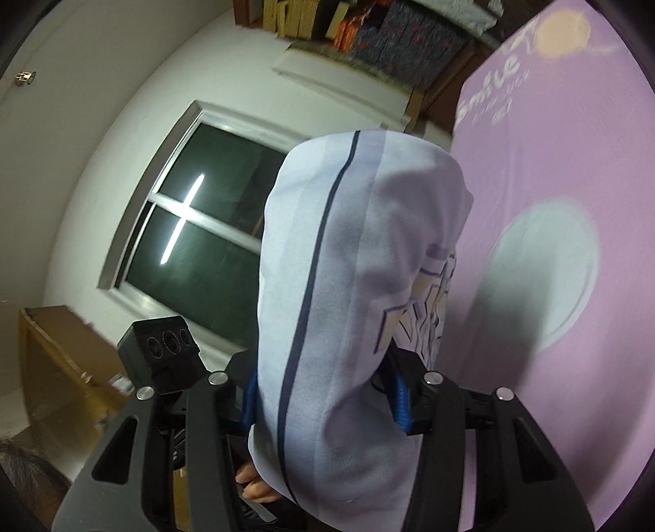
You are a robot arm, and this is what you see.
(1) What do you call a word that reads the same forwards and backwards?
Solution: A palindrome
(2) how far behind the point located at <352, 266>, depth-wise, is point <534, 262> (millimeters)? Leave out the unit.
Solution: 110
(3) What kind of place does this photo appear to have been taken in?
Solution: Indoors, in a room
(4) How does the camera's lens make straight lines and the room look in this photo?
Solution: The wide-angle view looks curved and strongly tilted.
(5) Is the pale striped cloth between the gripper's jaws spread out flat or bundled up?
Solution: Bundled up
